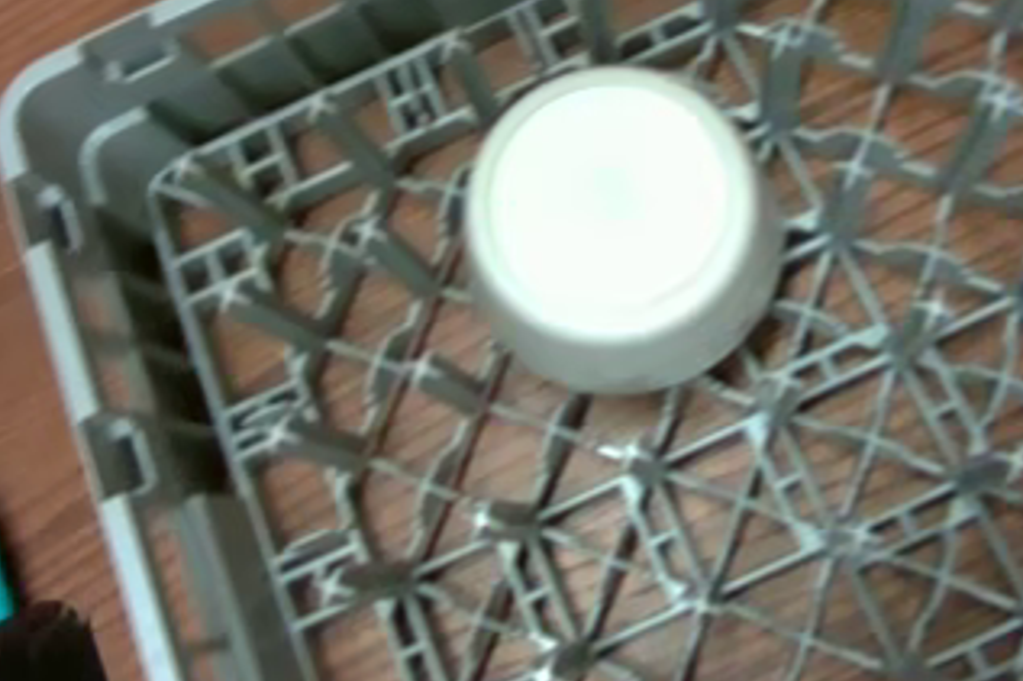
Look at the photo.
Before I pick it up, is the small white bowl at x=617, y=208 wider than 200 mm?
No.
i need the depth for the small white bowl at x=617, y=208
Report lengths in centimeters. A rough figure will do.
35 cm.
